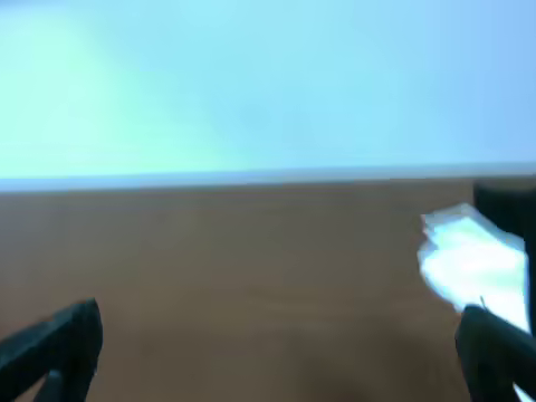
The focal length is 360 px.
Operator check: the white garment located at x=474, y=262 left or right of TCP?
right

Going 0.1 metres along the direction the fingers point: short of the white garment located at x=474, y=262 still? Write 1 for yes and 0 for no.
1

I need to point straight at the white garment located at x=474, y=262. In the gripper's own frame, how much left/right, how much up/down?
0.232 metres right, 0.178 metres down

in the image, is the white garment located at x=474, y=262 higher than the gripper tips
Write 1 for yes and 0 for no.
1

